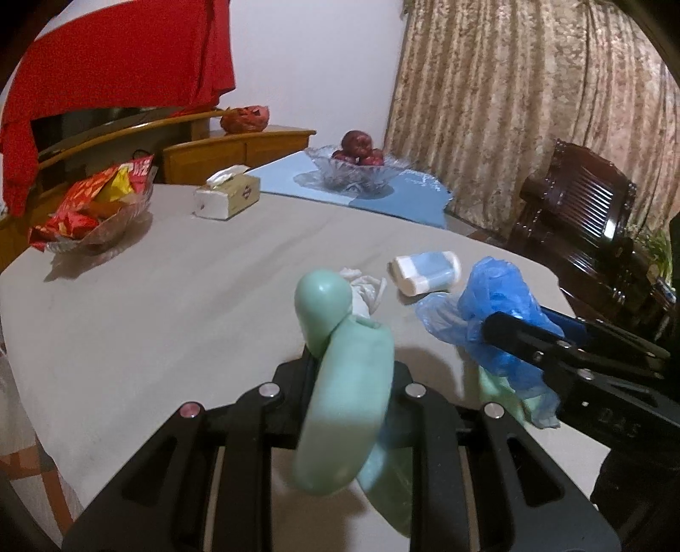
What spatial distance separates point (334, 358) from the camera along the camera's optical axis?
0.242 ft

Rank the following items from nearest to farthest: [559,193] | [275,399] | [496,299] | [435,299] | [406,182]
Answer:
1. [275,399]
2. [496,299]
3. [435,299]
4. [406,182]
5. [559,193]

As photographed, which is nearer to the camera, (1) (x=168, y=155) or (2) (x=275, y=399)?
(2) (x=275, y=399)

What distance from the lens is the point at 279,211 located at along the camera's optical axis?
0.49 m

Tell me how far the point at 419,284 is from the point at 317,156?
0.45 metres

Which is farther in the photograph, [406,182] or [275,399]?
[406,182]

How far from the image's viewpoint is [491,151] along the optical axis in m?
1.70

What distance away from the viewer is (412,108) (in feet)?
6.61

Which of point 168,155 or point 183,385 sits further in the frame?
point 168,155

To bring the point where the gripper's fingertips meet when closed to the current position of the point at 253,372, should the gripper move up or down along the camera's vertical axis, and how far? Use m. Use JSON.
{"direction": "down", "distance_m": 0.046}

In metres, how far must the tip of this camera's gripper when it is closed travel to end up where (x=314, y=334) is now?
0.05

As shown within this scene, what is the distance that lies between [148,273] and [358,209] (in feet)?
1.37

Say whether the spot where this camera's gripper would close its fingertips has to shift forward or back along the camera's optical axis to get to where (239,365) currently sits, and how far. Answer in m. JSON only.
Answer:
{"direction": "forward", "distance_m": 0.081}

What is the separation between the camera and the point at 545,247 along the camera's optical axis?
1.00m

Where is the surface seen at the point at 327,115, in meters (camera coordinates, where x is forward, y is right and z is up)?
(1.730, -0.112, 1.256)

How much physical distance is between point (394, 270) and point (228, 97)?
1.49 metres

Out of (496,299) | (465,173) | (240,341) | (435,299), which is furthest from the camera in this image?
(465,173)

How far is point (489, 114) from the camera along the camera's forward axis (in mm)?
1565

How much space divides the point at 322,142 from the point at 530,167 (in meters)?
1.65

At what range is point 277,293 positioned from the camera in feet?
0.97

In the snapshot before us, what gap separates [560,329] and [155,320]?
0.36 metres

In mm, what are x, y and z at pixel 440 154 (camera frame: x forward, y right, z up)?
(2016, 863, 1105)

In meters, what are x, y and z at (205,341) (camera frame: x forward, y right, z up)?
(0.226, -0.133, -0.061)

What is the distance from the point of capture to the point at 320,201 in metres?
0.55

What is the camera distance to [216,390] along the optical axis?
187 mm

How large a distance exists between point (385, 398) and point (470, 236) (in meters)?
2.02

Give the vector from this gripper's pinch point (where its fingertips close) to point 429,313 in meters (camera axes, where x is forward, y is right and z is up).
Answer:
(0.037, 0.059, 0.012)
